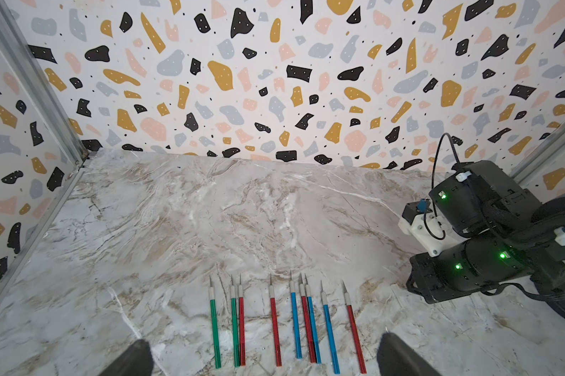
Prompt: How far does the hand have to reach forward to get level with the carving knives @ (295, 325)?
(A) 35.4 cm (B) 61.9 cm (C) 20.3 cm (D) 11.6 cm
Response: (C)

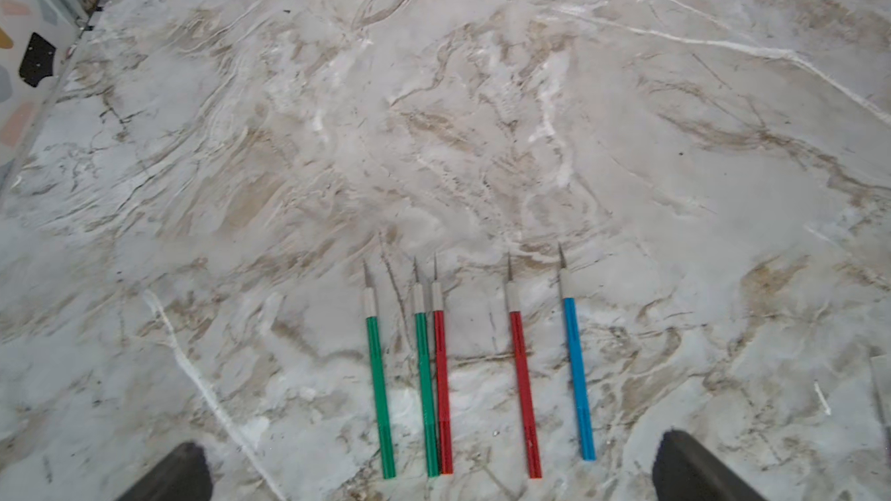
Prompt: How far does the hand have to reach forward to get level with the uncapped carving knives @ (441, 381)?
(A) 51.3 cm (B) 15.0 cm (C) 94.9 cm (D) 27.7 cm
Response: (B)

